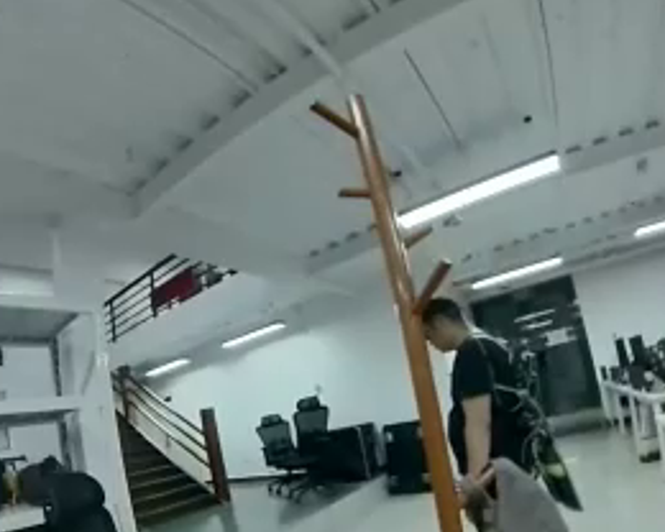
the surface at (93,211) depth	2.21m
the surface at (93,211) to the surface at (351,249) dist	2.32m
distance camera to the surface at (525,423)	1.22m
d(the surface at (187,326), the surface at (610,272))	5.56m
viewer distance to the surface at (579,72)	2.13m
camera-to-surface at (187,326) distance	4.76m
greater camera distance (the surface at (351,249), the surface at (610,272))	the surface at (610,272)
